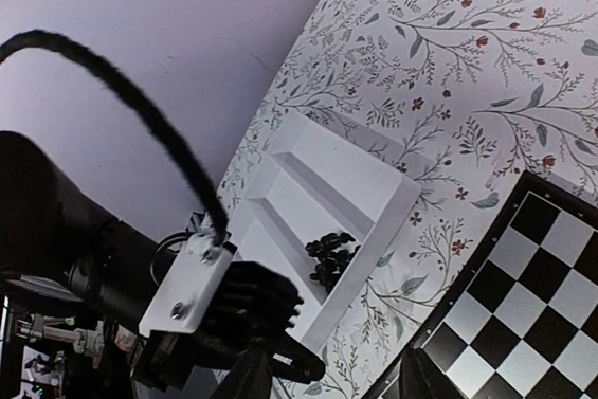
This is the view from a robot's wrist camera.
> Are the gripper fingertips closer than 9 in to the white shallow tray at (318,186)?
no
> How far apart sideways are the gripper tips and the chessboard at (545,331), and in what direction?
The left-right offset of the chessboard with respect to the end effector is 6.1 in right.
> If the hand keeps moving straight where it points, how far until the fingertips are level with the flowered table cover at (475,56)?
The forward offset of the flowered table cover from the gripper's fingertips along the gripper's axis is 12.5 in.
> Report the distance the chessboard lies ahead of the fingertips along the gripper's heading.
The approach depth from the fingertips to the chessboard is about 3.2 in.
> In the wrist image, what vertical offset does the flowered table cover have from the end effector's pointing axis?
The vertical component of the flowered table cover's offset from the gripper axis, in the wrist image, is 2.3 in up.
> Where is the flowered table cover left-right relative to the gripper fingers, and how far?
Laterally, the flowered table cover lies away from the gripper tips by 6.4 in right.
